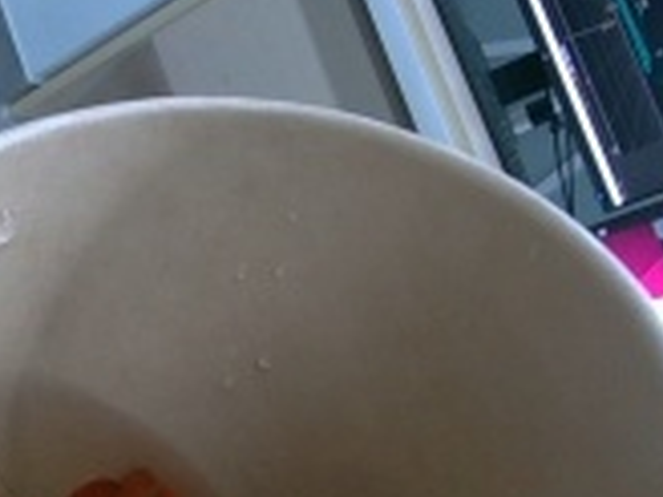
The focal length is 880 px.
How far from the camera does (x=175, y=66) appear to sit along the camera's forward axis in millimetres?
1527

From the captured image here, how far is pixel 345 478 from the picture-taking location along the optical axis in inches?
4.71

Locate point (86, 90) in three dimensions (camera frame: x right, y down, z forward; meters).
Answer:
(-0.462, -0.303, 1.644)

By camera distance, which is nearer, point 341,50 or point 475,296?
point 475,296

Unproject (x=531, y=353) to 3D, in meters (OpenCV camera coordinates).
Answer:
(0.019, 0.011, 0.095)

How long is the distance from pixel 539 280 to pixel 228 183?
0.035 meters

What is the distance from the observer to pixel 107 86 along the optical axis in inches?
64.75

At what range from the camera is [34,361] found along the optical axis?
10.3cm

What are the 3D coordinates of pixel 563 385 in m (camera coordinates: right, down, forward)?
(0.022, 0.014, 0.092)

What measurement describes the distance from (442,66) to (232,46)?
0.336 meters

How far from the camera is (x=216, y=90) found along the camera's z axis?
4.953ft

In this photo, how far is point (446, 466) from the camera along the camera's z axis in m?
0.103

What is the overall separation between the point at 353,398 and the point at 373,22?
1347mm

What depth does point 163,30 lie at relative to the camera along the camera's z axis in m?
1.527

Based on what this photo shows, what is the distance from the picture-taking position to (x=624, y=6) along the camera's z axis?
5.496 ft

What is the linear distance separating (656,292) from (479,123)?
0.447m

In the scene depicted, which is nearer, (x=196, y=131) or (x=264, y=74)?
(x=196, y=131)

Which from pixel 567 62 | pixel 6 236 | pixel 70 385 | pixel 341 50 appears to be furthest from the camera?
pixel 567 62

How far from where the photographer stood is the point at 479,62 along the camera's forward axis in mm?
1703

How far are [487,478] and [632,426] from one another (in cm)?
1.9

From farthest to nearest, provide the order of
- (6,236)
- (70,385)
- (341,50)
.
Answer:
1. (341,50)
2. (70,385)
3. (6,236)

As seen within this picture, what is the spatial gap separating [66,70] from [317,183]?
1.575m
